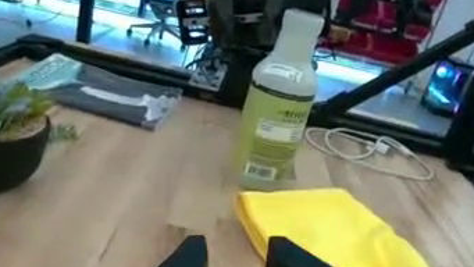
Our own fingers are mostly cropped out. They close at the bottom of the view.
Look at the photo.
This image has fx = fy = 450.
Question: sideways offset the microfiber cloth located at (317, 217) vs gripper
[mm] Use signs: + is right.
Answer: 109

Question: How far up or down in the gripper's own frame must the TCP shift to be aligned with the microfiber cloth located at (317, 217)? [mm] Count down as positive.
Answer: 136

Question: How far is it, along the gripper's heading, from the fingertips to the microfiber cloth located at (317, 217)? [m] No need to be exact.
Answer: 0.33

